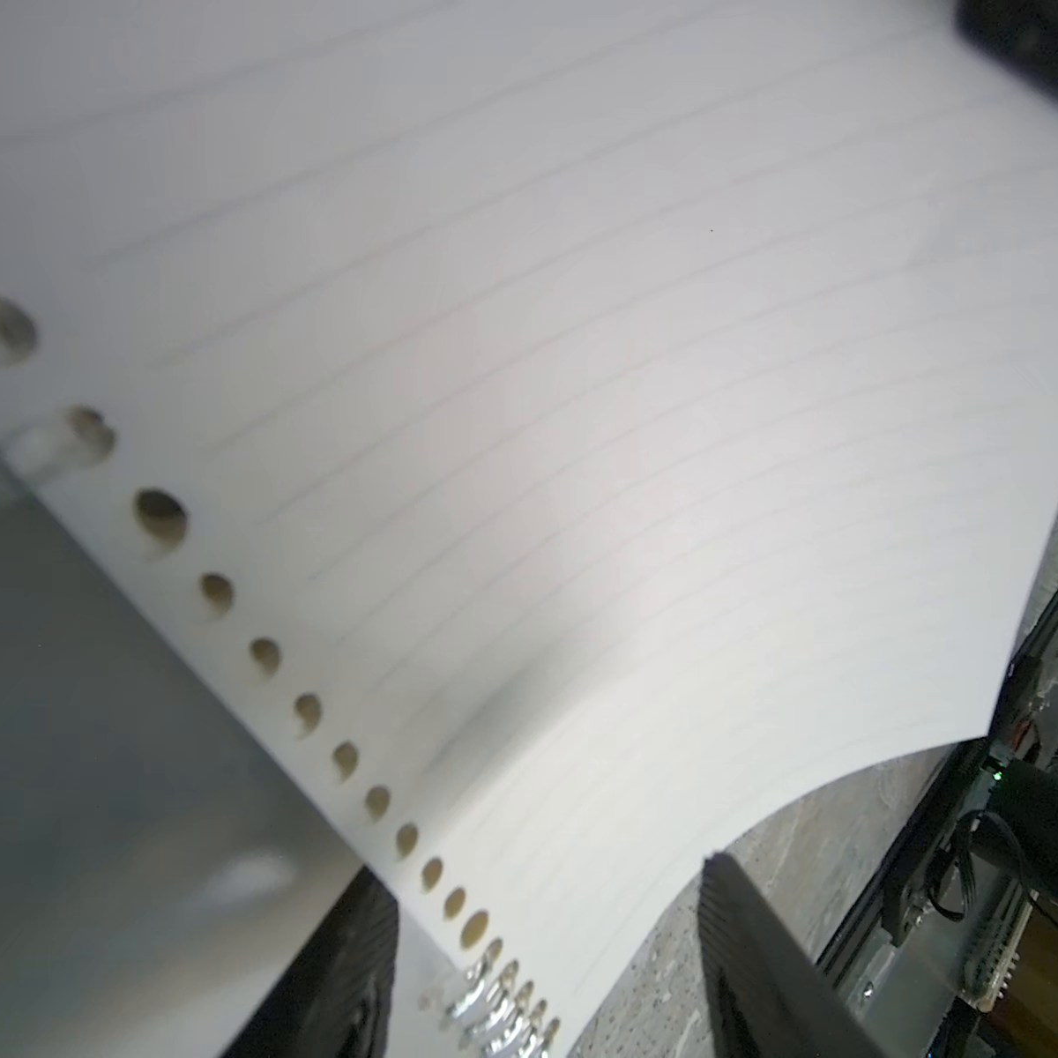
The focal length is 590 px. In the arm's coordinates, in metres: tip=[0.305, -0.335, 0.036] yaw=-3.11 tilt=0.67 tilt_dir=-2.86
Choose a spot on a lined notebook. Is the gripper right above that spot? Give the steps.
Lined notebook: at (539, 358)
Going straight down, the gripper lands at: (474, 786)
Offset right in the picture ≈ 0.008 m
Offset up in the picture ≈ 0.074 m
Picture right, in the arm's axes = (cos(yaw), sin(yaw)) = (cos(-3.11), sin(-3.11)) = (-1.000, -0.032)
Picture up, in the arm's axes = (-sin(yaw), cos(yaw)) = (0.032, -1.000)
Move = offset right · picture right + offset up · picture up = 0.008 · (-1.000, -0.032) + 0.074 · (0.032, -1.000) = (-0.006, -0.074) m
New position = tip + move = (0.305, -0.335) + (-0.006, -0.074) = (0.299, -0.409) m
Length of the move = √((-0.006)² + (-0.074)²) = 0.074 m
Lined up (within 0.02 m)? 0.074 ≥ 0.02, so no
